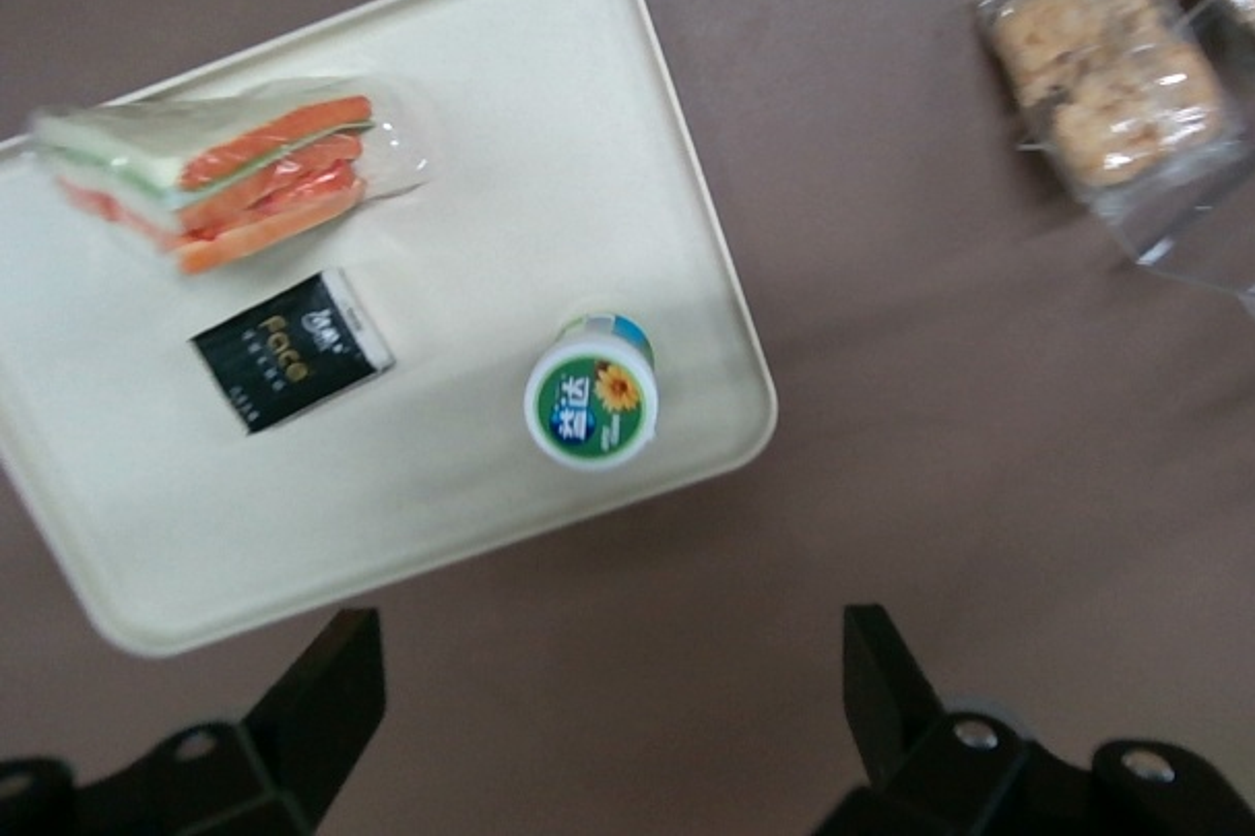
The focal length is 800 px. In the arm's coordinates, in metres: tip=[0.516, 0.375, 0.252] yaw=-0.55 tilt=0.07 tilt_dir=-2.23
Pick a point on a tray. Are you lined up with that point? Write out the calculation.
Tray: at (248, 527)
Going straight down, the gripper lands at: (650, 391)
Offset right in the picture: about -0.218 m
Offset up in the picture: about -0.090 m
Picture right, in the arm's axes = (cos(yaw), sin(yaw)) = (cos(-0.55), sin(-0.55)) = (0.853, -0.523)
Picture up, in the arm's axes = (-sin(yaw), cos(yaw)) = (0.523, 0.853)
Move = offset right * picture right + offset up * picture up = -0.218 * (0.853, -0.523) + (-0.090) * (0.523, 0.853) = (-0.233, 0.037) m
New position = tip + move = (0.516, 0.375) + (-0.233, 0.037) = (0.283, 0.412) m
Distance to move = sqrt((-0.233)^2 + 0.037^2) = 0.236 m
Lined up (within 0.02 m)? 0.236 >= 0.02, so no
